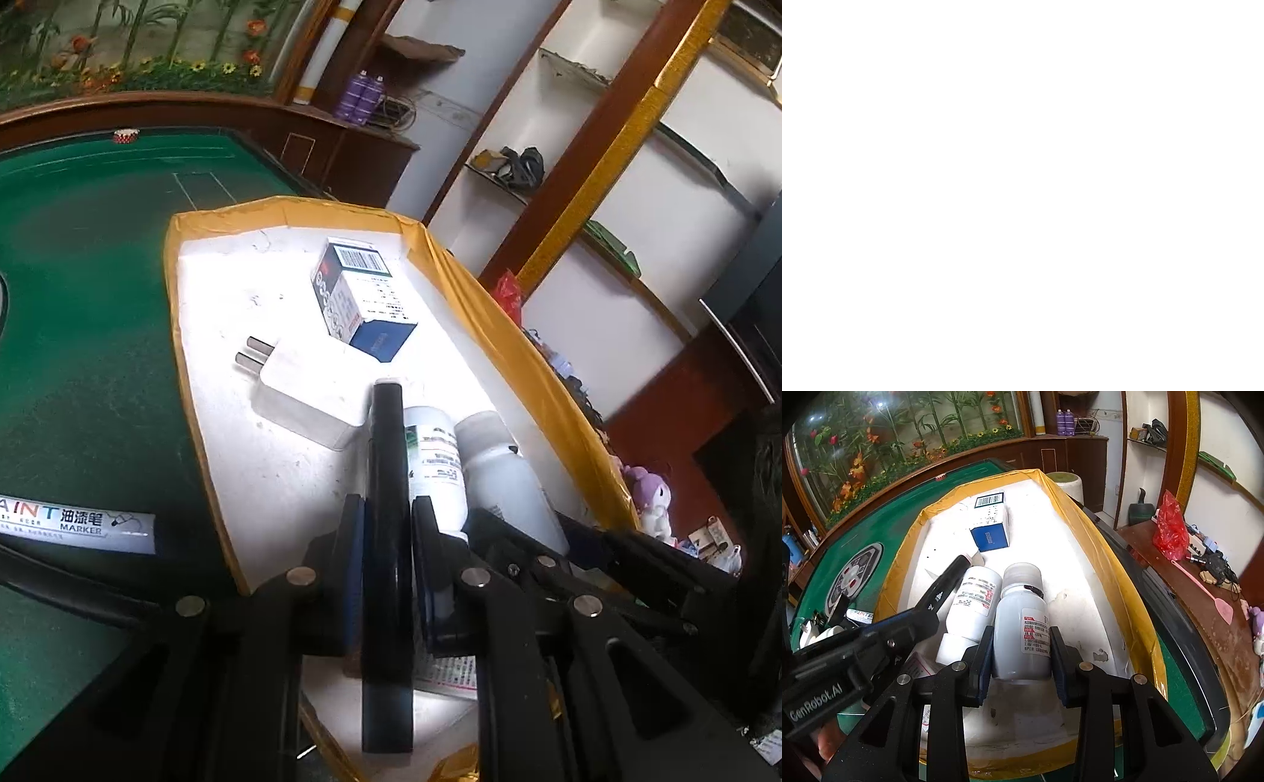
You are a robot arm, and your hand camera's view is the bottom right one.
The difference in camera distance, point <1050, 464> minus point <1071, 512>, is thirty-nine inches.
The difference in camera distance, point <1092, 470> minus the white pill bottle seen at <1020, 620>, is forty-three inches.
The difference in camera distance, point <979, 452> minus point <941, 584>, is thirty-three inches.
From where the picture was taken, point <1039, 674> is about three inches away.
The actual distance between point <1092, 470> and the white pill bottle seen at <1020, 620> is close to sixty-two inches.
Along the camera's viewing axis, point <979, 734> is four inches out.
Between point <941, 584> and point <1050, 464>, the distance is fifty-five inches.
